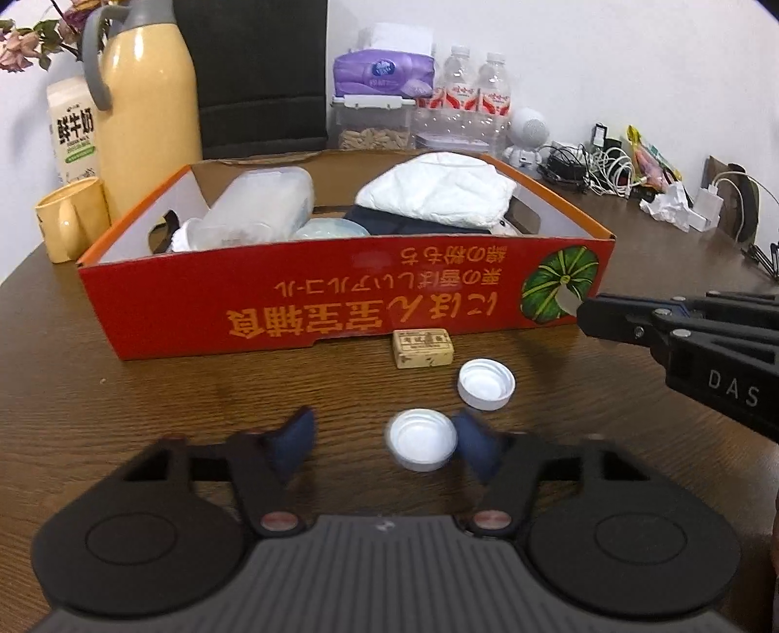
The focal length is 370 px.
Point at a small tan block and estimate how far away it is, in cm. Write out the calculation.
Location: (423, 348)
Edge pixels: (392, 350), (453, 346)
Apparent size = √((453 − 392)² + (350 − 346)²) = 61 px
Real size ≈ 3.4 cm
Depth = focal length × real size / apparent size = 370 × 3.4 / 61 = 20.6 cm
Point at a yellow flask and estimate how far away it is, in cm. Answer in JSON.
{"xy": [145, 113], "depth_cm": 27.9}
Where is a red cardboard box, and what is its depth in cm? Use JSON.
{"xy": [340, 312], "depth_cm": 19.4}
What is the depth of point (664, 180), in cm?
58.0
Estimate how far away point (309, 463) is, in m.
0.151
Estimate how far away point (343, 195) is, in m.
0.375
